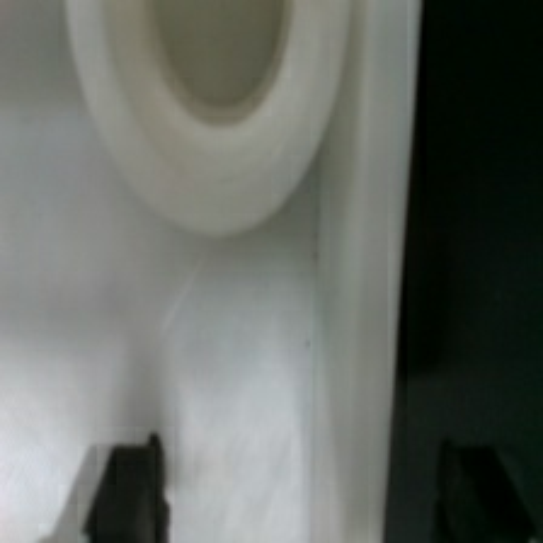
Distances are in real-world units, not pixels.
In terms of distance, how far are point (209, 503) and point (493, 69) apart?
3.96 inches

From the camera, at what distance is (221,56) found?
0.296ft

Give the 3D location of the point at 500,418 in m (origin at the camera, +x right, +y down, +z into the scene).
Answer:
(0.069, 0.026, 0.118)

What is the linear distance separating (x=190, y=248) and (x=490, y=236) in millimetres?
82

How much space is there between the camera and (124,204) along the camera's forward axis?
95mm

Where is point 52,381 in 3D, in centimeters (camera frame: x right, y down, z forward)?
(-5.9, 1.7, 10.1)

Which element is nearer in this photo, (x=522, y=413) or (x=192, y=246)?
(x=192, y=246)

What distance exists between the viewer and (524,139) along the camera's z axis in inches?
3.98

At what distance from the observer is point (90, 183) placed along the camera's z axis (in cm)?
9.3

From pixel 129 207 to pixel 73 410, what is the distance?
1.41 inches

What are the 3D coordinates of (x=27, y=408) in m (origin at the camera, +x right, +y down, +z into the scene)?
(-0.065, 0.021, 0.101)

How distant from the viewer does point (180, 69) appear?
0.296ft

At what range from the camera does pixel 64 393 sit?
0.10 meters

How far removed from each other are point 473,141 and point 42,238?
110 millimetres

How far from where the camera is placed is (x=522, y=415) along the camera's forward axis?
119 mm

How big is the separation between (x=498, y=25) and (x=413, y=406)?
6.2 centimetres

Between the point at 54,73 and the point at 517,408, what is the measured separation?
138mm

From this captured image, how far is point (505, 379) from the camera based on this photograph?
0.12 metres

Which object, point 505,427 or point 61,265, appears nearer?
point 61,265

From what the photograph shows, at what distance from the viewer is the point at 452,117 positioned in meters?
0.10
